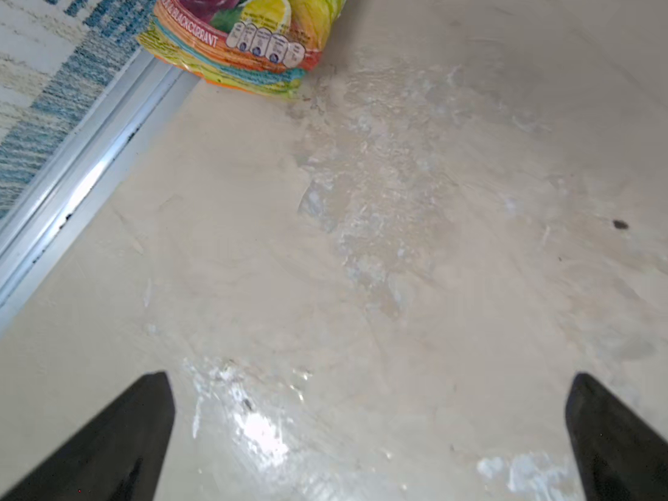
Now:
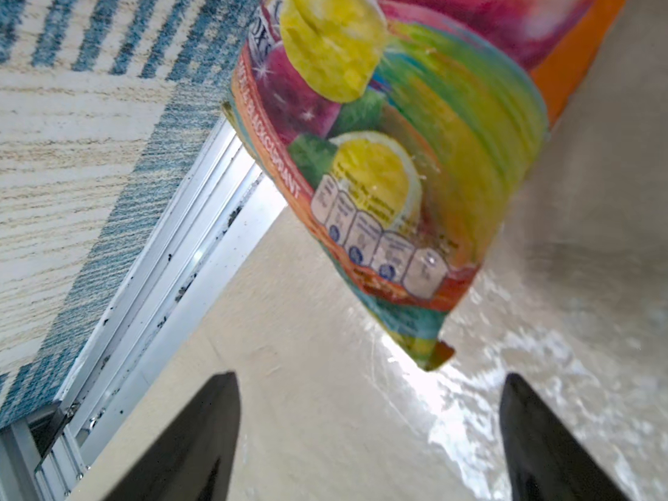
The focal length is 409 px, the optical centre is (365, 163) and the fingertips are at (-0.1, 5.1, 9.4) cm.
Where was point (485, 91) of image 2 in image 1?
out of view
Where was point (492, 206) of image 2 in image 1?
[325, 18]
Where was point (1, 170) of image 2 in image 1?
out of view
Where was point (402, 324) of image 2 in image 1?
[283, 78]
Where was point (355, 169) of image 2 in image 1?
[255, 10]
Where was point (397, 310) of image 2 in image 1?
[280, 74]
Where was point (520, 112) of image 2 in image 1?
out of view
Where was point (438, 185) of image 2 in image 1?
[299, 8]
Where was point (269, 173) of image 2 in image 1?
[189, 47]
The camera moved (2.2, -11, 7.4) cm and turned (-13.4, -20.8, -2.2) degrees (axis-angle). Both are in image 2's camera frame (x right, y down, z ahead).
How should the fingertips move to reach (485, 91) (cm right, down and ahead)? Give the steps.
In image 1: out of view, so can't triangulate
Depth by eye ≈ 8.1 cm
Right of the camera = (x - centre x) * depth / focal length = (485 - 365) * 8.1 / 409 = 2.4 cm
Down from the camera = (y - centre y) * depth / focal length = (91 - 163) * 8.1 / 409 = -1.4 cm
From the fingertips = (right, down, depth) - fingertips = (2.4, -1.4, 8.1) - (-0.1, 5.1, 9.4) = (2.5, -6.5, -1.3) cm
Between the fingers? no
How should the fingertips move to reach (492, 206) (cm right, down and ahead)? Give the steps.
In image 1: (325, 18)
Lens distortion: small
Without the rotation = (325, 18) rotated by (13.4, 20.8, 2.2) degrees = (490, -109)
Disparity in y = -109 - 206 = -315 px
Pixels from centre = -109 - 163 = -272 px
Depth = (focal length * move down - pixels from centre * move ahead) / disparity = (409 * (-11) - (-272) * 7.4) / (-315) = (-4499 - (-2012.8)) / (-315) = -2486.2 / (-315) = 7.9 cm
Right of the camera = (x - centre x) * depth / focal length = (492 - 365) * 7.9 / 409 = 2.5 cm
Down from the camera = (y - centre y) * depth / focal length = (206 - 163) * 7.9 / 409 = 0.8 cm
From the fingertips = (right, down, depth) - fingertips = (2.5, 0.8, 7.9) - (-0.1, 5.1, 9.4) = (2.6, -4.3, -1.5) cm
Between the fingers? no
